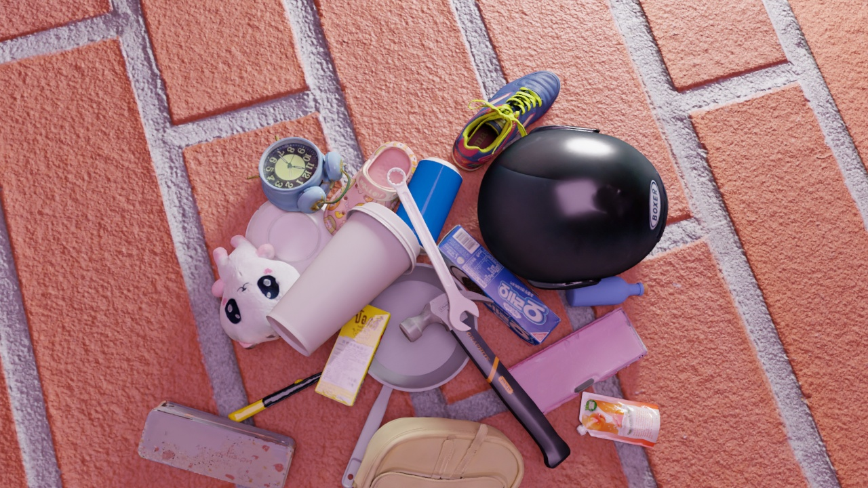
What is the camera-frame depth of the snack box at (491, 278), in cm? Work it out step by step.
Edge pixels: (442, 238), (548, 334)
True span parallel to the image plane ≈ 23.1 cm
Span in pixels = √((548 - 442)² + (334 - 238)²) = 143 px
Focal length ≈ 620 px
Distance from the camera = focal length × true span / span in pixels = 620 × 23.1 / 143 = 100.2 cm
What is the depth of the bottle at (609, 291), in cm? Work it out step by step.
Edge pixels: (568, 302), (642, 283)
True span parallel to the image plane ≈ 12.7 cm
Span in pixels = √((642 - 568)² + (302 - 283)²) = 76 px
Distance from the camera = focal length × true span / span in pixels = 620 × 12.7 / 76 = 103.6 cm
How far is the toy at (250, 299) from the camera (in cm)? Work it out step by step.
Edge pixels: (246, 238), (246, 348)
True span parallel to the image plane ≈ 16.9 cm
Span in pixels = 348 - 238 = 110 px
Distance from the camera = focal length × true span / span in pixels = 620 × 16.9 / 110 = 95.3 cm
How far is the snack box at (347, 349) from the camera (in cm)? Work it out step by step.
Edge pixels: (373, 306), (333, 400)
True span parallel to the image plane ≈ 15.3 cm
Span in pixels = √((373 - 333)² + (400 - 306)²) = 102 px
Distance from the camera = focal length × true span / span in pixels = 620 × 15.3 / 102 = 93.0 cm
